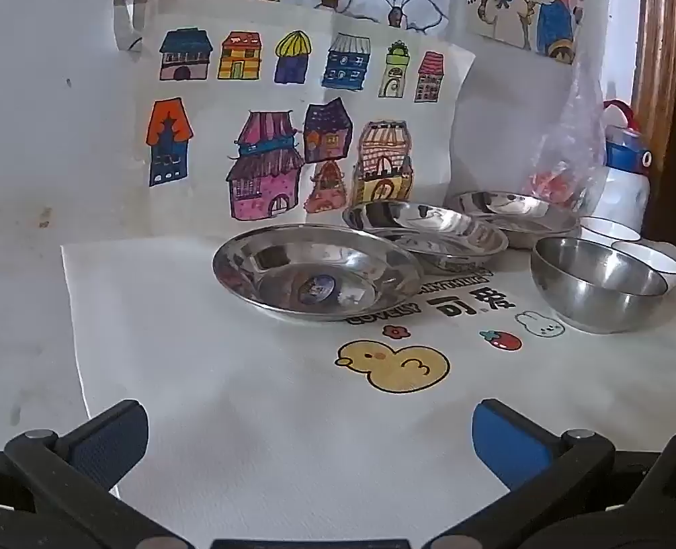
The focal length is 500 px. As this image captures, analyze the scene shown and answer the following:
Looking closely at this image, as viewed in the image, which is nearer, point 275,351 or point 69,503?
point 69,503

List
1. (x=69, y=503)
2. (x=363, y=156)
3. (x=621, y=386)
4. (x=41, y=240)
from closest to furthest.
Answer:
(x=69, y=503), (x=621, y=386), (x=41, y=240), (x=363, y=156)

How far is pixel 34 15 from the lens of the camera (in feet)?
1.05

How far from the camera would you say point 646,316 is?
0.35m

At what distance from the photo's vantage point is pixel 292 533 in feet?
0.60

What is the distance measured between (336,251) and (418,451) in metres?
0.22

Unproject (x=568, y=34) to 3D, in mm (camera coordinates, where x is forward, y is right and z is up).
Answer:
(640, 353, 361)

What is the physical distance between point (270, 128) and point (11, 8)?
27.2 cm

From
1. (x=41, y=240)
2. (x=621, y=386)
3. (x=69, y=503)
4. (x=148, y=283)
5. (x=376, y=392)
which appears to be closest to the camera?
(x=69, y=503)

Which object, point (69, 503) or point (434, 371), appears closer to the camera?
point (69, 503)

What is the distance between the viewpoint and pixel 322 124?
49.7cm

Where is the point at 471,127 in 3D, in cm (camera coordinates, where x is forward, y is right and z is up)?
(60.9, 17.2, 18.8)

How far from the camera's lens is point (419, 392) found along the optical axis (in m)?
0.28

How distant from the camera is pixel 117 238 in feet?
1.43

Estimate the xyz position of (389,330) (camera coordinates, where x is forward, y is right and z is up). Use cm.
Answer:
(34.5, 3.6, -3.8)

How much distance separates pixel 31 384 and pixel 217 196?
0.27 meters

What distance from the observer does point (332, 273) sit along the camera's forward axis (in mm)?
410

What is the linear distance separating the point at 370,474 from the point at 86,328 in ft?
0.68

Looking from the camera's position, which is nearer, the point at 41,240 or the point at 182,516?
the point at 182,516

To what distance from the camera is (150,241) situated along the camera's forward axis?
0.44 meters

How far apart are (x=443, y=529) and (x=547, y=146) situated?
585 millimetres

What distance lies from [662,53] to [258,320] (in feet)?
2.36

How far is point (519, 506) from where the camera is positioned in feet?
0.23
